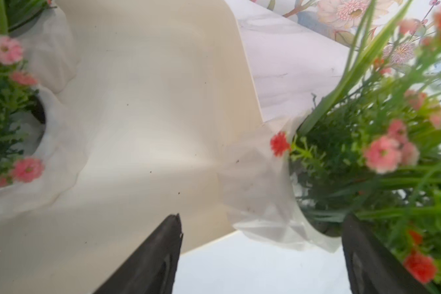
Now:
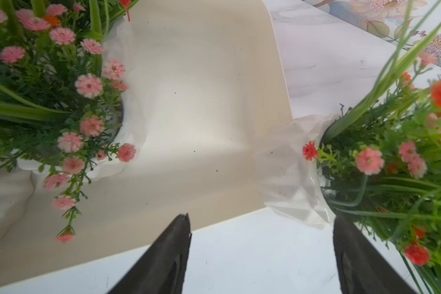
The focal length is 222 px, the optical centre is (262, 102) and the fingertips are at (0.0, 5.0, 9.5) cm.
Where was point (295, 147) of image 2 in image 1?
[263, 149]
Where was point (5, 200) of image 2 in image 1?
out of view
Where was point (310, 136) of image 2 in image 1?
[280, 131]
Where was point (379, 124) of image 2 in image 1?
[358, 113]
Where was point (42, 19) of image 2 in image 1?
out of view
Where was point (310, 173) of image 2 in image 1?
[281, 178]
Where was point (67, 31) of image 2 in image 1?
out of view
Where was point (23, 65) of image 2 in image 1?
out of view
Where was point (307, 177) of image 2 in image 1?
[278, 183]
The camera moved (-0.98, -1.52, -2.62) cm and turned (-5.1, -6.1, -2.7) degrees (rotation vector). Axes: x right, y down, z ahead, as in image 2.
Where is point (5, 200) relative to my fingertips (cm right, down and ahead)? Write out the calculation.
Same point in image 1: out of view, so can't triangulate
Depth by eye ≈ 17.9 cm
Right of the camera ≈ -20.8 cm
Down from the camera ≈ 7.5 cm
From the fingertips = (right, down, depth) - fingertips = (-20.8, 7.5, 17.9) - (0.0, 5.0, 9.5) = (-20.8, 2.5, 8.4) cm
Between the fingers? no
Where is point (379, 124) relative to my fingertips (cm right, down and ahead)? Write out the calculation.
Same point in image 1: (358, 113)
Lens distortion: small
With the camera's turn undone = (358, 113) rotated by (5.1, 6.1, 2.7) degrees = (387, 99)
Parallax in y = 99 - 124 = -25 px
Pixels from centre = 99 - 102 = -3 px
Depth = (focal length × move down - pixels from centre × move ahead) / parallax = (222 × (-1.52) - (-3) × (-2.62)) / (-25) = (-337.44 - 7.86) / (-25) = -345.3 / (-25) = 13.8 cm
Right of the camera = (x - centre x) × depth / focal length = (379 - 262) × 13.8 / 222 = 7.3 cm
Down from the camera = (y - centre y) × depth / focal length = (124 - 102) × 13.8 / 222 = 1.4 cm
From the fingertips = (right, down, depth) - fingertips = (7.3, 1.4, 13.8) - (0.0, 5.0, 9.5) = (7.3, -3.6, 4.3) cm
Between the fingers? no
